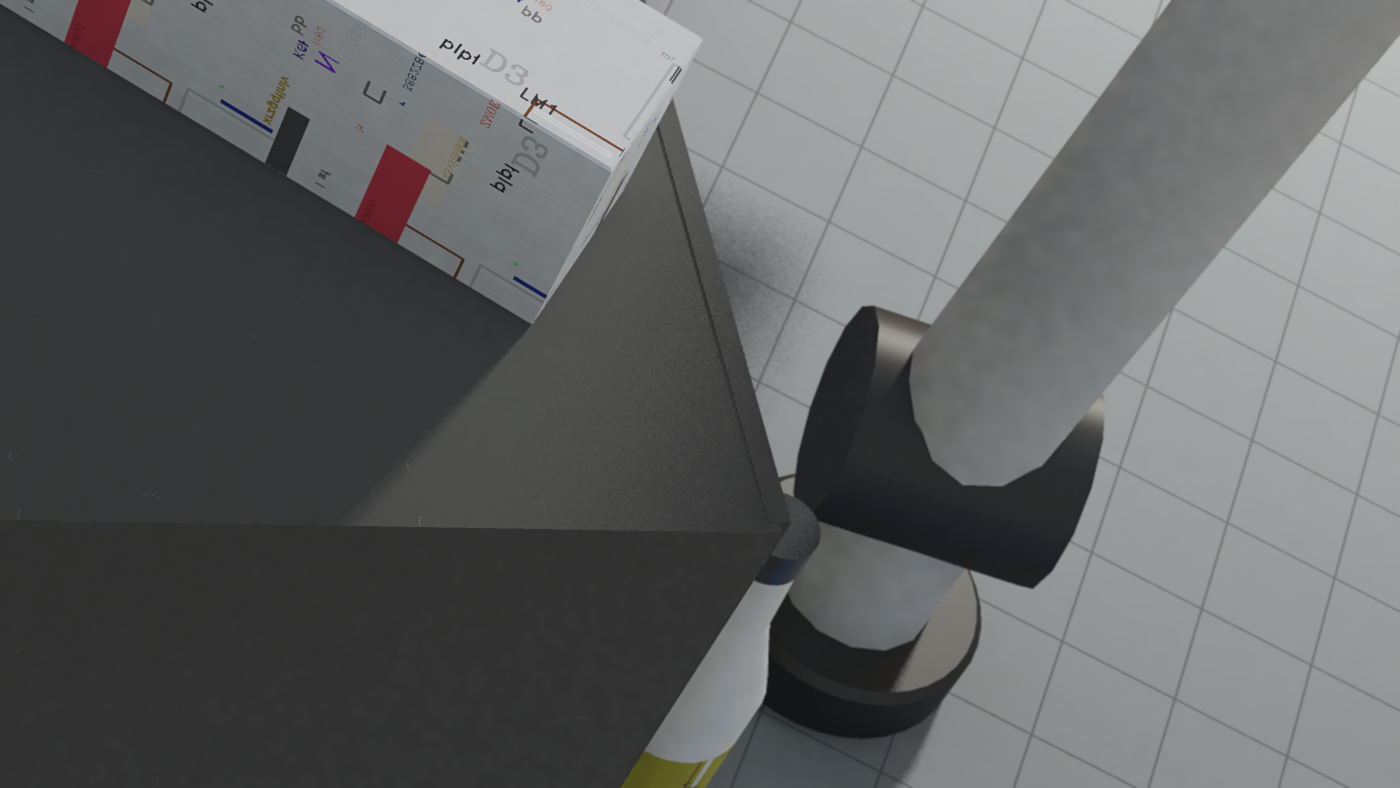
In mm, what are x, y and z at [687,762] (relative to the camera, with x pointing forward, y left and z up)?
(1436, 5, -140)

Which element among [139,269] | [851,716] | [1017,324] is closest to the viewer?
[139,269]

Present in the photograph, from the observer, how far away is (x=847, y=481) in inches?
59.45

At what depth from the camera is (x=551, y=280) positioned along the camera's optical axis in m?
1.11

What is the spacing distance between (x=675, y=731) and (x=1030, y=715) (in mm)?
289

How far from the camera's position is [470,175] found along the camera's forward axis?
1099 millimetres

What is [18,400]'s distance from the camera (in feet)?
3.43

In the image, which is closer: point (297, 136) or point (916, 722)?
point (297, 136)

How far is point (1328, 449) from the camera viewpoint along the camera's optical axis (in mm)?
1831

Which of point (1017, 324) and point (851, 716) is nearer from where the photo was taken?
point (1017, 324)

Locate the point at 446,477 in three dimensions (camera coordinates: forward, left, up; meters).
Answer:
(1.083, 0.072, -0.024)

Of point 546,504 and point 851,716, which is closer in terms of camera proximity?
point 546,504

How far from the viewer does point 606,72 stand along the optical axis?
1098mm

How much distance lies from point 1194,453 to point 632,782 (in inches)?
17.79

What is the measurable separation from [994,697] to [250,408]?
2.152ft

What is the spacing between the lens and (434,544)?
1078 millimetres

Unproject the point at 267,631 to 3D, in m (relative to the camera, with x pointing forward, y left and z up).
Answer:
(1.096, 0.125, -0.069)

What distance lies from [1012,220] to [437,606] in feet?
1.32

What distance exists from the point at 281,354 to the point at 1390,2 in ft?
1.32

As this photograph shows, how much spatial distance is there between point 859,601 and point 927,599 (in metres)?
0.03

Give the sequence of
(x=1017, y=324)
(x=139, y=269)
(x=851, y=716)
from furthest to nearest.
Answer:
(x=851, y=716), (x=1017, y=324), (x=139, y=269)

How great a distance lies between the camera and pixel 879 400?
1503mm

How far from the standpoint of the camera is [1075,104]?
191.7 cm
